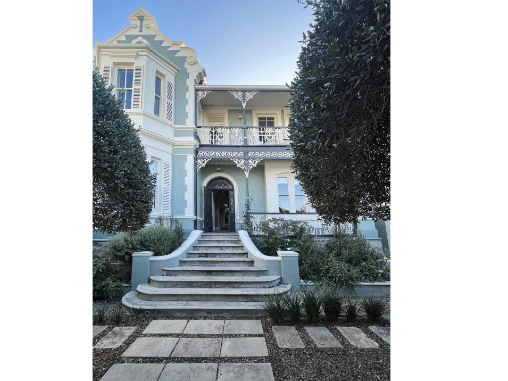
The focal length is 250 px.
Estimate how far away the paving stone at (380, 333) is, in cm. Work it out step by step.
Edges: (368, 326), (390, 344)
Physical size ≈ 33.8 cm
Size in the image = √((390 - 368)² + (344 - 326)²) = 28 px
Distance = focal length × physical size / size in the image = 250 × 33.8 / 28 = 301.8 cm
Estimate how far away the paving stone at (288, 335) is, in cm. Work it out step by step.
Edges: (272, 326), (304, 347)
Physical size ≈ 45.0 cm
Size in the image = √((304 - 272)² + (347 - 326)²) = 38 px
Distance = focal length × physical size / size in the image = 250 × 45.0 / 38 = 296.1 cm
